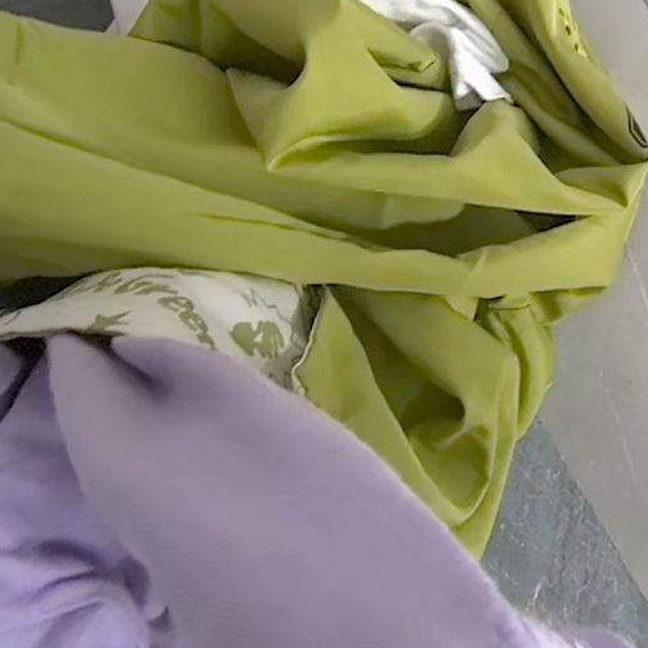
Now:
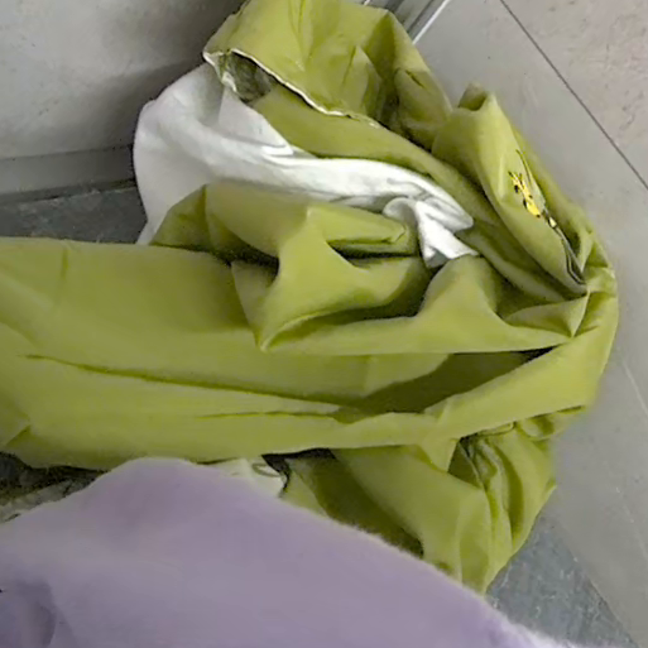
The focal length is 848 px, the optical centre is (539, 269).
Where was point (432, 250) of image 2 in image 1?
[466, 88]
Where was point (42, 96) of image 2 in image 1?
out of view
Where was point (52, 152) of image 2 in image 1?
out of view
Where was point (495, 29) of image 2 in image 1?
out of view
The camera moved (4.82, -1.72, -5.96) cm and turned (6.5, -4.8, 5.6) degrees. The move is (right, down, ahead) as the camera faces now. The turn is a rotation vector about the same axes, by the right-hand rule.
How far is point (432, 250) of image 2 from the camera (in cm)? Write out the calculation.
In image 1: (466, 88)
Lens distortion: small, but non-square pixels can throw off triangulation
Depth ≈ 42.6 cm
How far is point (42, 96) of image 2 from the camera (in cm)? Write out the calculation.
In image 1: out of view, so can't triangulate
Depth ≈ 45.3 cm
